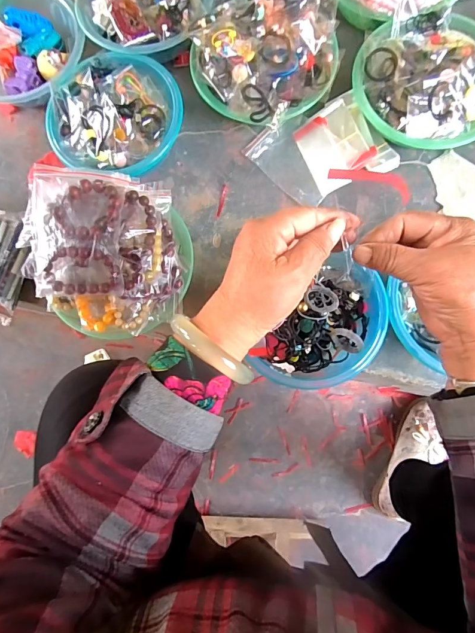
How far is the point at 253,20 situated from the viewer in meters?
0.579

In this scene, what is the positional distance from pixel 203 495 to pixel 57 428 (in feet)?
1.668

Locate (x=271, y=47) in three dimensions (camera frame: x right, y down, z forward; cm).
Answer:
(5.3, -41.6, 57.1)

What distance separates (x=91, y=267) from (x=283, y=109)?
1.278ft

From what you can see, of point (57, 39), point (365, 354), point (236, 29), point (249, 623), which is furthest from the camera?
point (57, 39)

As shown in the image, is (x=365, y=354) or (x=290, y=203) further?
(x=290, y=203)

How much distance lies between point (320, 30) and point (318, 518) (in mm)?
863

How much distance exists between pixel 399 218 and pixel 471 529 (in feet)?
0.765

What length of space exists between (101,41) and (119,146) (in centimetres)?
20.9

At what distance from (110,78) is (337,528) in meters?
0.923

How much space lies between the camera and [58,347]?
32.15 inches

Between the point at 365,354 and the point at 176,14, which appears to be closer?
the point at 365,354

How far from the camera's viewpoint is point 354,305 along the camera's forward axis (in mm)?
559

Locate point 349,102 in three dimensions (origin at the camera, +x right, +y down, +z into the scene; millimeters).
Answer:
(193, -370, 642)

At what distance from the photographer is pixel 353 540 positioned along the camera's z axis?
71.8 cm

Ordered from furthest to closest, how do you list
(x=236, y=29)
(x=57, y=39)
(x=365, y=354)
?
(x=57, y=39) > (x=236, y=29) > (x=365, y=354)

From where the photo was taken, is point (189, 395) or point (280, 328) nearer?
point (189, 395)

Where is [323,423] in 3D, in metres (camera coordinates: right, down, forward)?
(0.177, 0.223, 0.765)

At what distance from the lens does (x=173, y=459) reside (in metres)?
0.253

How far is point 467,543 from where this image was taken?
0.275 metres

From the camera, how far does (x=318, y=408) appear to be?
30.34 inches

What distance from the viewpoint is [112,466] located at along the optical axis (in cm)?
24.2

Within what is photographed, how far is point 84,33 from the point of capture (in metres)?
0.628
